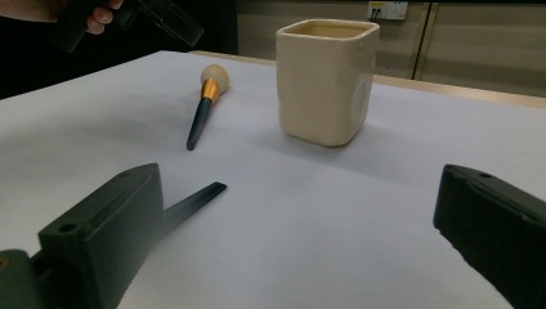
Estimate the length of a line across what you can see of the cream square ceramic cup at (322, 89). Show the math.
Physical span ≈ 13.3 cm
Opposite edges: (319, 144), (328, 19)
Span in pixels = sqrt((328 - 319)^2 + (144 - 19)^2) = 125 px
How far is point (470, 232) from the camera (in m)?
0.077
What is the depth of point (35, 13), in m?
0.276
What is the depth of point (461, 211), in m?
0.080
